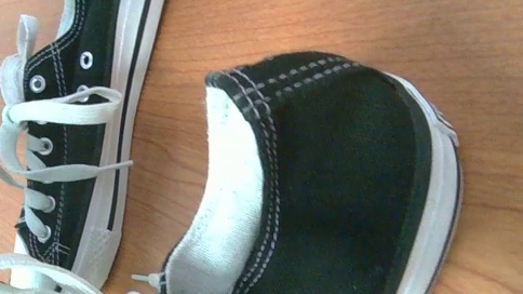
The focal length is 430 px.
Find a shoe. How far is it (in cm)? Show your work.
Location: (314, 245)
Endpoints: (193, 220), (434, 280)
Span in the image = √((434 − 193)² + (280 − 220)²) = 248 px
True span ≈ 7.0 cm
Depth = focal length × true span / span in the image = 430 × 7.0 / 248 = 12.1 cm
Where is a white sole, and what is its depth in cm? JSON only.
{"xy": [440, 215], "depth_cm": 11.0}
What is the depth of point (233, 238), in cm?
12.9
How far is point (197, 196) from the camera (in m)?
0.206
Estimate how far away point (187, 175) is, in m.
0.212
